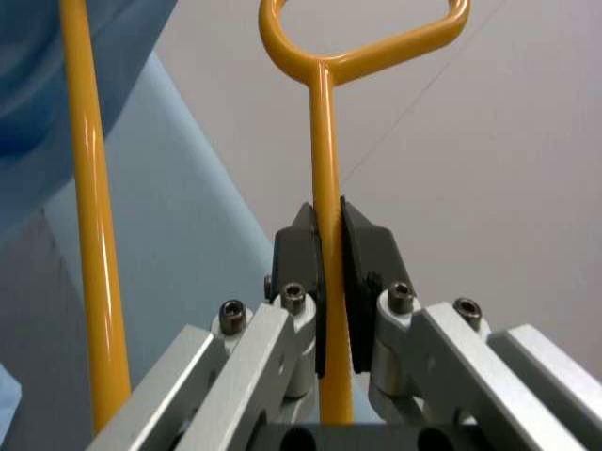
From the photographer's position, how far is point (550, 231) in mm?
671

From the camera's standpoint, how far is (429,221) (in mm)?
714

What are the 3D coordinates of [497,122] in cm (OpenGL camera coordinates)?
(48.3, 19.2, -73.5)

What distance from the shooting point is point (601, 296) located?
631mm

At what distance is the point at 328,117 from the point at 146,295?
64.1cm

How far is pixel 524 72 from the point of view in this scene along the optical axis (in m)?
0.744

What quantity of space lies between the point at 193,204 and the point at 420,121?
57.4 centimetres

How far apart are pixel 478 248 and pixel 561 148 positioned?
267 mm

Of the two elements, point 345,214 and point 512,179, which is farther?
point 512,179

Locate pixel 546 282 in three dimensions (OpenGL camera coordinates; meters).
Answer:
(0.535, -0.088, -0.652)

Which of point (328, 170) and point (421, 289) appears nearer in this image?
point (328, 170)

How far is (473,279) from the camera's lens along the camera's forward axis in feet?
2.211

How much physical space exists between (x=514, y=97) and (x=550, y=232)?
0.847ft

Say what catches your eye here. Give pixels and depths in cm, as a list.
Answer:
- yellow shank [324, 141]: 13.3 cm

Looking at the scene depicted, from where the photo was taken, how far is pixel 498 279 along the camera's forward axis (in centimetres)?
66.8

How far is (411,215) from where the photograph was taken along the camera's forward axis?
72.2 centimetres

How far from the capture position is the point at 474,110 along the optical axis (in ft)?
2.458
